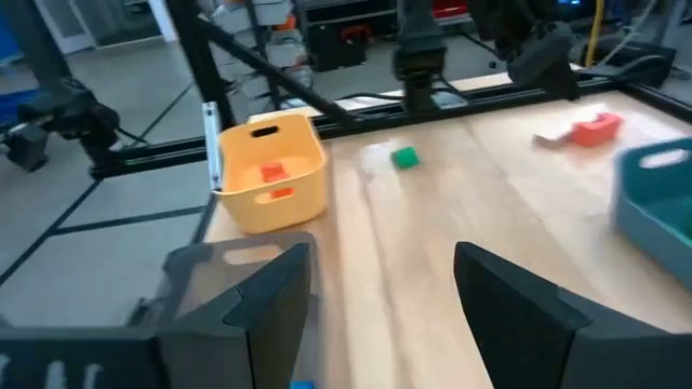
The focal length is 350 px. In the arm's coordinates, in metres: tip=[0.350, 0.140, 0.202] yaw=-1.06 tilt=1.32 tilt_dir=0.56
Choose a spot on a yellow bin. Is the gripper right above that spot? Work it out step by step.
Yellow bin: at (275, 200)
Where the gripper would land: below the image
Offset right in the image ≈ -0.130 m
Offset up in the image ≈ 0.261 m
Image right, in the arm's axes = (cos(yaw), sin(yaw)) = (cos(-1.06), sin(-1.06)) = (0.489, -0.872)
Image up, in the arm's axes = (-sin(yaw), cos(yaw)) = (0.872, 0.489)
Move = offset right × image right + offset up × image up = -0.130 × (0.489, -0.872) + 0.261 × (0.872, 0.489) = (0.164, 0.241) m
Goal = tip + move = (0.350, 0.140) + (0.164, 0.241) = (0.514, 0.381) m
Length of the move = √(0.164² + 0.241²) = 0.292 m
Lined up (within 0.02 m)? 0.292 ≥ 0.02, so no
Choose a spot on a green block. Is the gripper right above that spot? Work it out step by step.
Green block: at (404, 157)
Where the gripper would land: below the image
Offset right in the image ≈ 0.037 m
Offset up in the image ≈ 0.384 m
Image right, in the arm's axes = (cos(yaw), sin(yaw)) = (cos(-1.06), sin(-1.06)) = (0.489, -0.872)
Image up, in the arm's axes = (-sin(yaw), cos(yaw)) = (0.872, 0.489)
Move = offset right × image right + offset up × image up = 0.037 × (0.489, -0.872) + 0.384 × (0.872, 0.489) = (0.353, 0.156) m
Goal = tip + move = (0.350, 0.140) + (0.353, 0.156) = (0.703, 0.296) m
Length of the move = √(0.353² + 0.156²) = 0.386 m
Lined up (within 0.02 m)? 0.386 ≥ 0.02, so no
